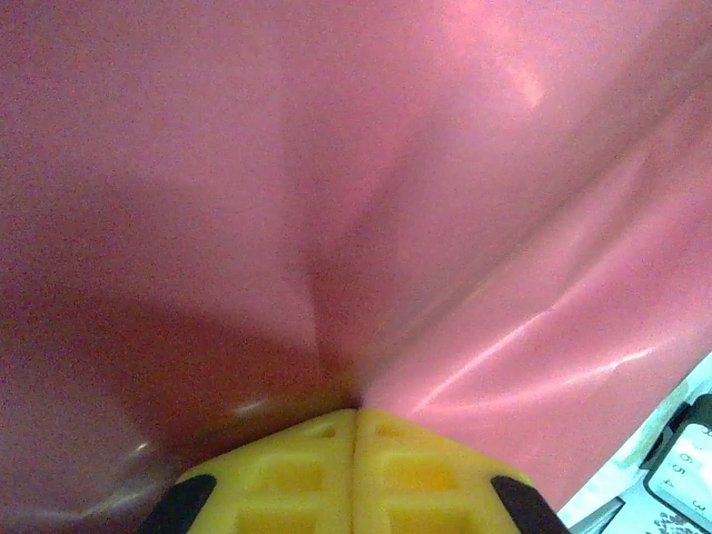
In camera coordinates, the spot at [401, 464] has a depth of 7.2cm.
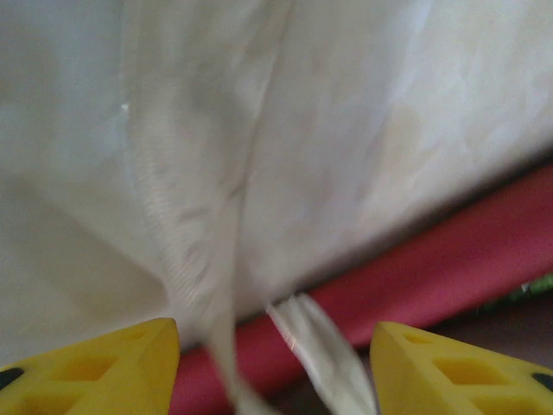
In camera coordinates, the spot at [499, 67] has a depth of 9.1cm.
